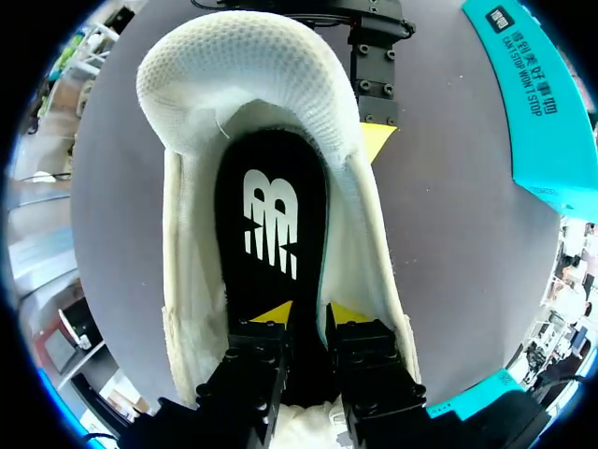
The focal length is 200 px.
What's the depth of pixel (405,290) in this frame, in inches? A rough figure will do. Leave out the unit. 6
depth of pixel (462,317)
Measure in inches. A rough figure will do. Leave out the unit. 7
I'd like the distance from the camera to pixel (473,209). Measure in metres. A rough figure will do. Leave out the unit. 0.14
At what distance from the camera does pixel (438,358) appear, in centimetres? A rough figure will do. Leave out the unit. 18
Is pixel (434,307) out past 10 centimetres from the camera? yep
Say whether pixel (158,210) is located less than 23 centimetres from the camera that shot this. yep
